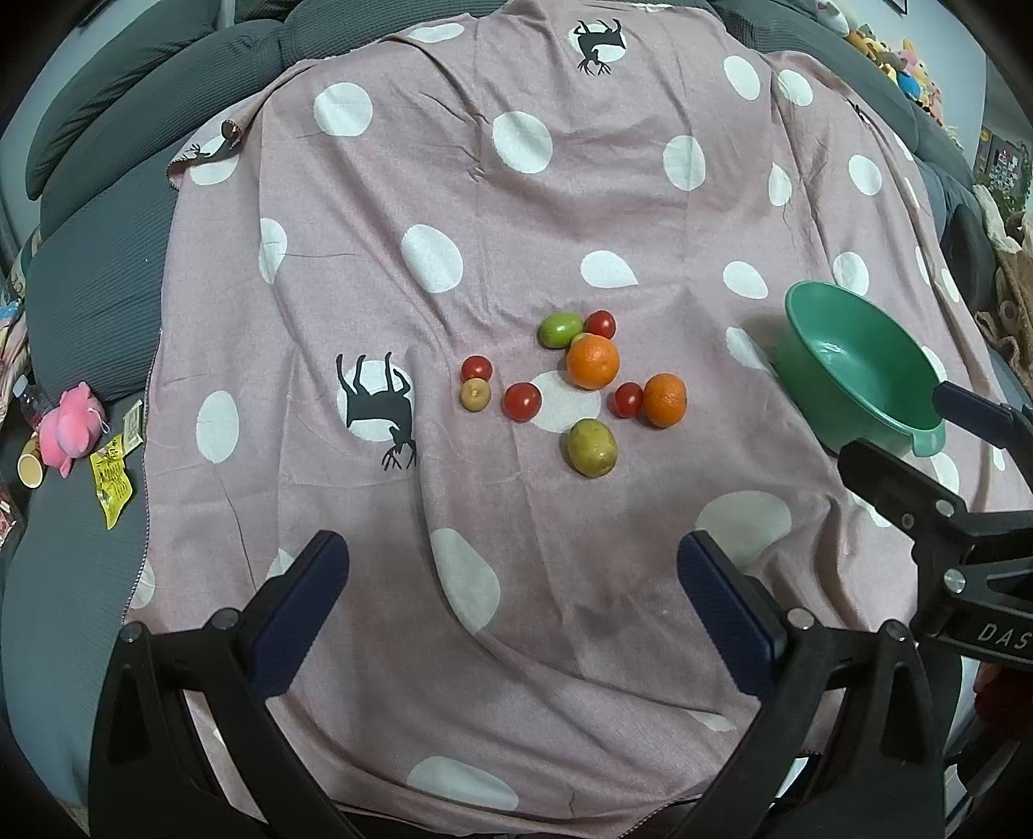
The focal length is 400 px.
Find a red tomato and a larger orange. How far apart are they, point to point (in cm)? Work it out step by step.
Red tomato: pixel (521, 400), depth ~ 31.0 cm
Larger orange: pixel (593, 359), depth ~ 31.5 cm
Offset in the image plane ~ 6.7 cm
Depth offset = 31.5 - 31.0 = 0.5 cm
Total distance = sqrt(offset in the image plane**2 + depth offset**2) = sqrt(6.7**2 + 0.5**2) = 6.7 cm
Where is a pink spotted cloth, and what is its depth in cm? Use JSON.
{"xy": [514, 665], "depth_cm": 18.4}
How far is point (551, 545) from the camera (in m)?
0.239
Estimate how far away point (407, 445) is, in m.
0.310
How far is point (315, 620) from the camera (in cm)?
8.3
